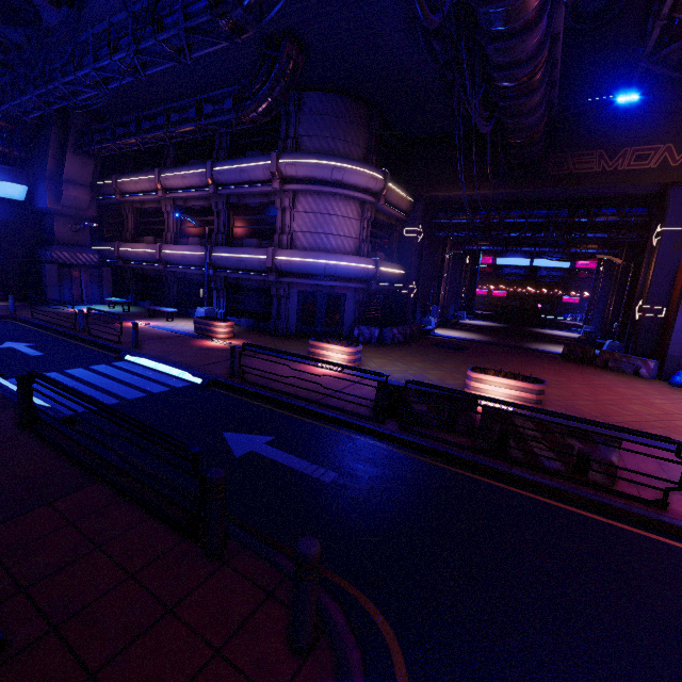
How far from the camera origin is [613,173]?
684 inches

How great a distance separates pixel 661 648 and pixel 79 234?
3253cm

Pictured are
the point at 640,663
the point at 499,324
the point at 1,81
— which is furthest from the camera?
the point at 499,324

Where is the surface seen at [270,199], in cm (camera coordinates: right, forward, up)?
(-391, 1880, 778)

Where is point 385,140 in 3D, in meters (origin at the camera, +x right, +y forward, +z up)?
(2.67, 20.56, 12.11)

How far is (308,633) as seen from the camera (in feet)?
10.2

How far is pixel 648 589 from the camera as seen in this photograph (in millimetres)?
4418

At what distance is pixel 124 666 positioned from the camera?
294 cm

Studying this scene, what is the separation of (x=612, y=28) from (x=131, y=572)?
91.3 ft

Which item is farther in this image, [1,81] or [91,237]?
[91,237]

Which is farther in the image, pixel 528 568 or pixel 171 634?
pixel 528 568

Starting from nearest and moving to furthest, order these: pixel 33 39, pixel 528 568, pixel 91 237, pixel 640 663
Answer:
pixel 640 663
pixel 528 568
pixel 33 39
pixel 91 237

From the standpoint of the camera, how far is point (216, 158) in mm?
20062

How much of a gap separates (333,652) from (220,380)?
334 inches

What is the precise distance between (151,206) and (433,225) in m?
20.4

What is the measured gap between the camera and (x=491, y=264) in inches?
2122

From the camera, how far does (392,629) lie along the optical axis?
11.9 ft

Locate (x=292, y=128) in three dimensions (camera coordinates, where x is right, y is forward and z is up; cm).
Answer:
(-247, 1734, 1081)

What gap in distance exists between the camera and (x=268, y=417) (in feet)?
28.6

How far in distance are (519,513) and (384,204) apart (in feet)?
58.2

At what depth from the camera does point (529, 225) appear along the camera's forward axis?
931 inches

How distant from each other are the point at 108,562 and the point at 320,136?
1861 cm
